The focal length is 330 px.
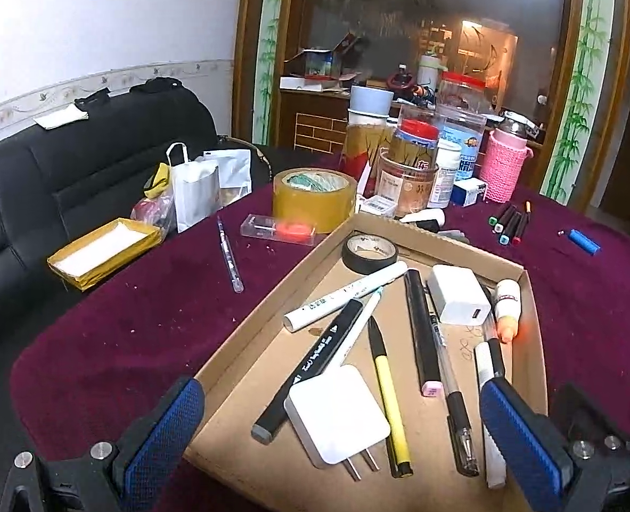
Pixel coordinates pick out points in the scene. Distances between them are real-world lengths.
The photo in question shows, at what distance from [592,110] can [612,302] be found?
4.041 ft

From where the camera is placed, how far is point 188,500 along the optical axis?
5.40 inches

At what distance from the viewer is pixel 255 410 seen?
196 millimetres

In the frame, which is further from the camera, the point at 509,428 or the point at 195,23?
the point at 195,23

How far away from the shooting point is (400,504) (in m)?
0.142

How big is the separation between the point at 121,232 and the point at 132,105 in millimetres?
518

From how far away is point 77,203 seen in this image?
84.7 cm

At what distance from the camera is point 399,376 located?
8.82 inches

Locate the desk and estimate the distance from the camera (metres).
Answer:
(132, 323), 0.249 metres

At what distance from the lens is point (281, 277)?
0.323 meters

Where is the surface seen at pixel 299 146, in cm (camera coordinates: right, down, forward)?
(-8.0, -52.9, 152.3)

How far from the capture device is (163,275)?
1.009ft

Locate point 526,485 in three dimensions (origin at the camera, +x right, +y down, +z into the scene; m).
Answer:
(0.054, 0.059, 0.056)

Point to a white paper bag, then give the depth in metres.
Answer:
(195, 190), 0.876 metres

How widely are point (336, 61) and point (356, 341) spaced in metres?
1.391

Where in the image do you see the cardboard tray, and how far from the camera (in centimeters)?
(259, 333), 23.1 centimeters

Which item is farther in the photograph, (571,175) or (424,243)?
(571,175)

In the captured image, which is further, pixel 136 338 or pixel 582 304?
pixel 582 304

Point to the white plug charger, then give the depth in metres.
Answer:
(338, 416), 0.164 metres

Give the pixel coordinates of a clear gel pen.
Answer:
[451,393]

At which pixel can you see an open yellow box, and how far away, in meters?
[102,252], 0.813 meters

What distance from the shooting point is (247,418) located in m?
0.190

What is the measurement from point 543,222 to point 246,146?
1.257 meters
